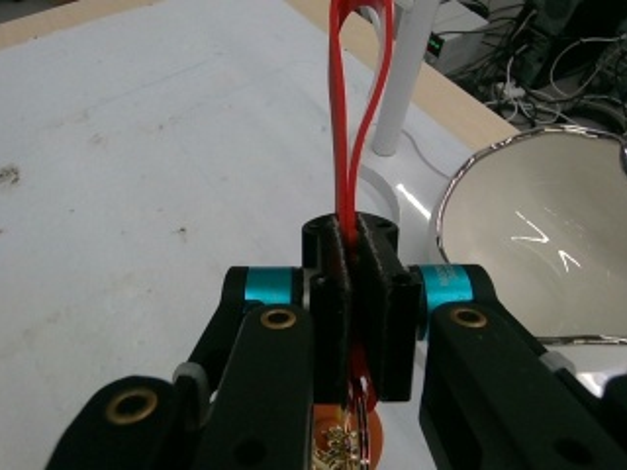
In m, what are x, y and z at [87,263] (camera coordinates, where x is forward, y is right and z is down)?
(0.291, -0.158, 0.020)

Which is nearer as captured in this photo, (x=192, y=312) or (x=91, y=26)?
(x=192, y=312)

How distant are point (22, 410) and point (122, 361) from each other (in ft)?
0.192

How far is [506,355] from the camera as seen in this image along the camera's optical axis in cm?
6.3

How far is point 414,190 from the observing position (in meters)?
0.330

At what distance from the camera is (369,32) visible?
45.3 cm

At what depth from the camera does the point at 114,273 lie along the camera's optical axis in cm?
28.8

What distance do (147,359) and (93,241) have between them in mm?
101

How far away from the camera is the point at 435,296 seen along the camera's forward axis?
8.3cm

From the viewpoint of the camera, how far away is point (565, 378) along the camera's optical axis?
64mm

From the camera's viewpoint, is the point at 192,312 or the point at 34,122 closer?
the point at 192,312

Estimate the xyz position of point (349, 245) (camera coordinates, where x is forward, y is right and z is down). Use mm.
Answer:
(105, 9, 3)

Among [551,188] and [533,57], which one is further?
[533,57]

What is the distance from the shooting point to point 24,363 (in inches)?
9.91

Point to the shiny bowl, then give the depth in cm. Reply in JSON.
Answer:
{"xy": [573, 255], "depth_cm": 27.7}

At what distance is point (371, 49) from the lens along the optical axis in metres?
0.435

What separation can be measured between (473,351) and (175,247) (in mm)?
268
